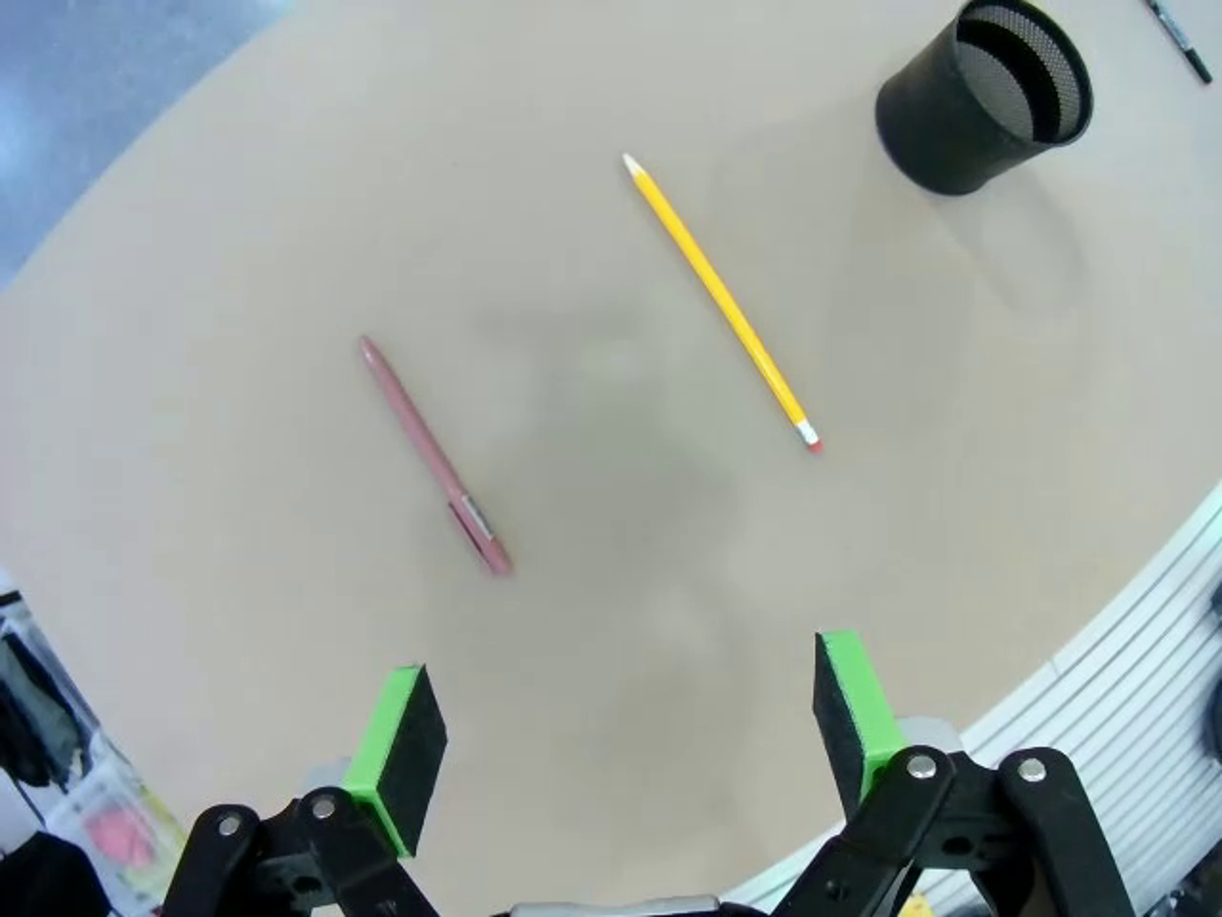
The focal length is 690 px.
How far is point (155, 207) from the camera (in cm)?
33.2
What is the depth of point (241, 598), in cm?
35.8
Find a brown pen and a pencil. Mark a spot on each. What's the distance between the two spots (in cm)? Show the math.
Brown pen: pixel (436, 461), depth ~ 35.1 cm
Pencil: pixel (724, 304), depth ~ 34.4 cm
Offset in the image plane ~ 16.9 cm
Depth offset = 35.1 - 34.4 = 0.7 cm
Straight-line distance = sqrt(offset in the image plane**2 + depth offset**2) = sqrt(16.9**2 + 0.7**2) = 16.9 cm
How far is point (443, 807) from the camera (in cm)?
37.5
